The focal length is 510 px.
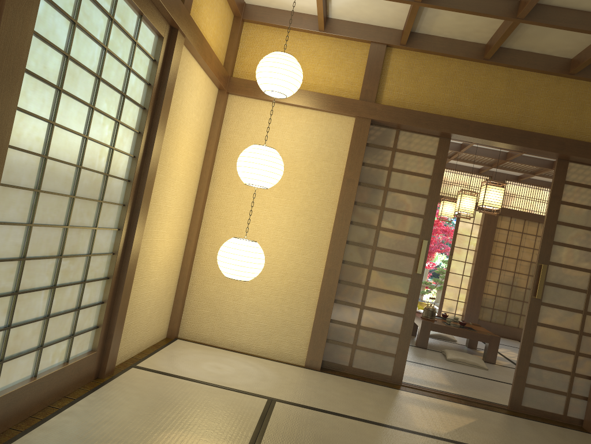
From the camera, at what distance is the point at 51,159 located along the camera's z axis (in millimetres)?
2270

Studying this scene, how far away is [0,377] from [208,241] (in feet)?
8.11

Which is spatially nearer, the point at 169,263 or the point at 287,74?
the point at 287,74

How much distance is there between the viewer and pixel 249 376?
3824 mm

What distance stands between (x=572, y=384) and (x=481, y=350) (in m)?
3.04

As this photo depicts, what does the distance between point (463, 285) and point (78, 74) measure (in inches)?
342

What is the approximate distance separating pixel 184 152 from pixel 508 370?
4.76 m

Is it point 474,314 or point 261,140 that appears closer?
point 261,140

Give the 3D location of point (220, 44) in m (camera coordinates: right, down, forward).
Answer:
(-0.63, -1.49, 4.31)

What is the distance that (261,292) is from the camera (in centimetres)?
453

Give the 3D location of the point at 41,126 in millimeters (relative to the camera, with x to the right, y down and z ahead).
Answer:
(-1066, -401, 2151)

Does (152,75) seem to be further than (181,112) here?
No

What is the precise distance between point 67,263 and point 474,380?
4.29 metres

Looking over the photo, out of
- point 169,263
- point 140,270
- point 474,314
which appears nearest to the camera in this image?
point 140,270

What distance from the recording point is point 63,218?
2468 mm

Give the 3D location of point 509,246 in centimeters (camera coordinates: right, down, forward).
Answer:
(400, 46, 958)

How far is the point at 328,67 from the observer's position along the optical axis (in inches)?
180

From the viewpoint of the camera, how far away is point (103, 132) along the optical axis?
2.68 metres

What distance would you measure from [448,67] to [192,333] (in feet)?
10.7

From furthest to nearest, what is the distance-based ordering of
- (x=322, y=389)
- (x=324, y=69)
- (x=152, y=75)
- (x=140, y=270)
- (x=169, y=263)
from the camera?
(x=324, y=69)
(x=169, y=263)
(x=322, y=389)
(x=140, y=270)
(x=152, y=75)

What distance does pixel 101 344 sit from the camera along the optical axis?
123 inches

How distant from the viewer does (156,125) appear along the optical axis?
3.21m

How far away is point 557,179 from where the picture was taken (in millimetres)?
4490
